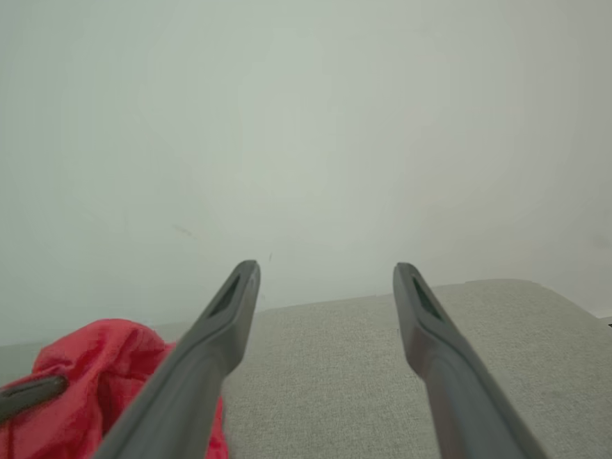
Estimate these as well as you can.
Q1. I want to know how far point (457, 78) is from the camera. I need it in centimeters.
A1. around 64.0 centimeters

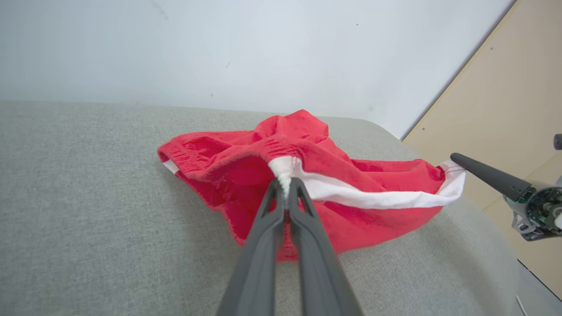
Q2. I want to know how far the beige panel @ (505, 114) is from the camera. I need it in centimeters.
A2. around 104.7 centimeters

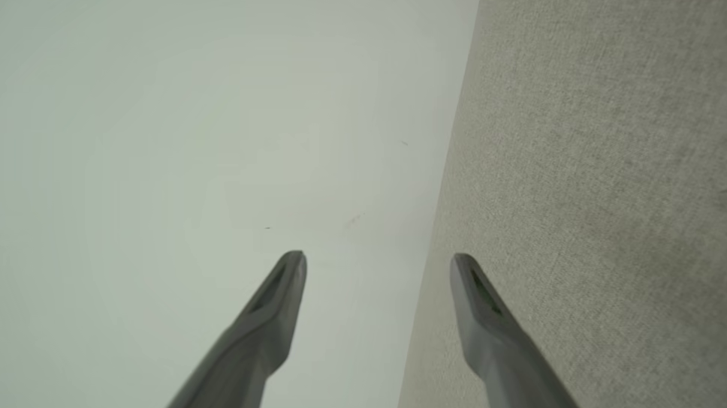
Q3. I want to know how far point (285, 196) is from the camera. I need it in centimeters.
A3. around 70.5 centimeters

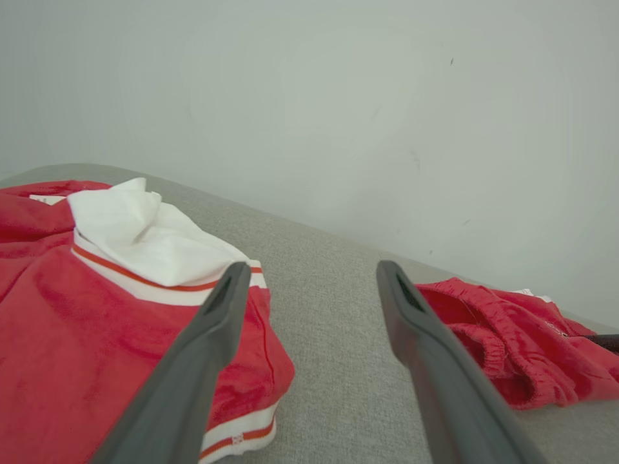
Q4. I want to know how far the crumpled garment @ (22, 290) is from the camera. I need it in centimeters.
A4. around 13.0 centimeters

